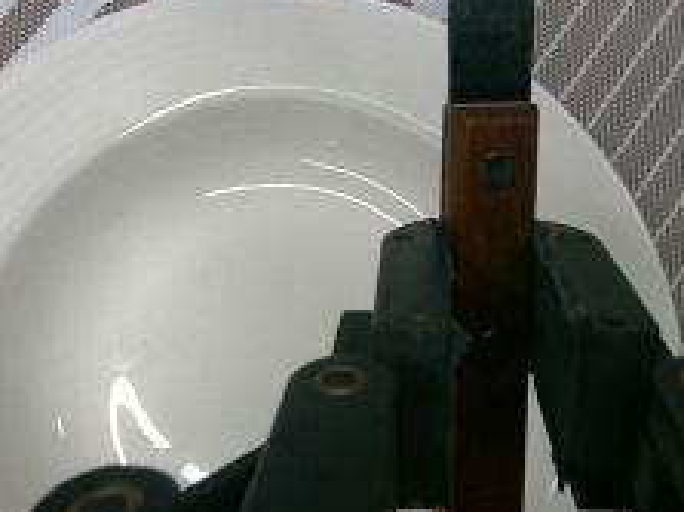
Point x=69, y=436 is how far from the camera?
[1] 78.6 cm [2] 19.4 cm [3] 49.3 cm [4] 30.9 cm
2
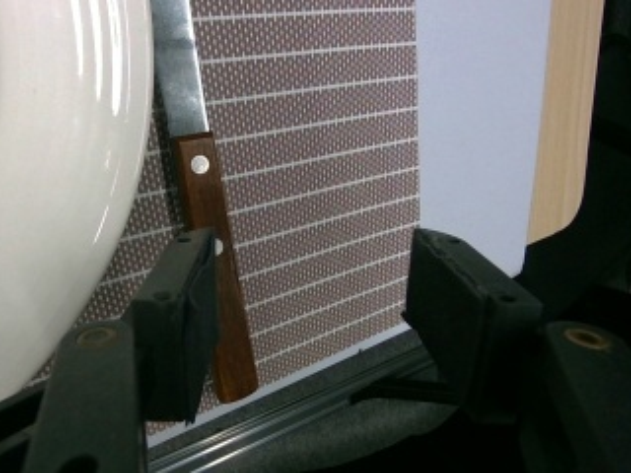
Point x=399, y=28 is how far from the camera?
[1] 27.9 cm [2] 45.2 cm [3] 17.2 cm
3
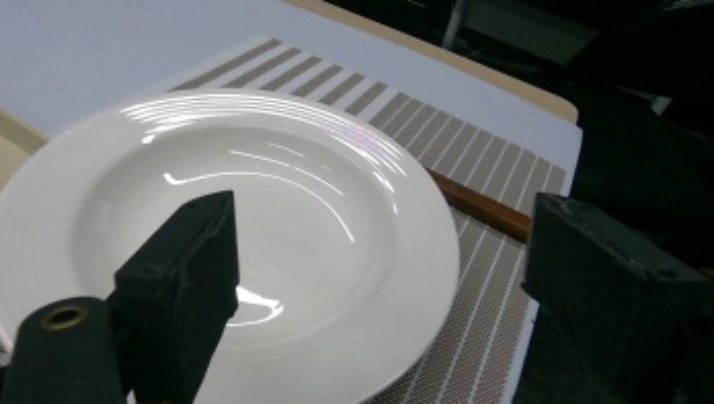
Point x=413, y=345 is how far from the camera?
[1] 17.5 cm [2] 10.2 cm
1
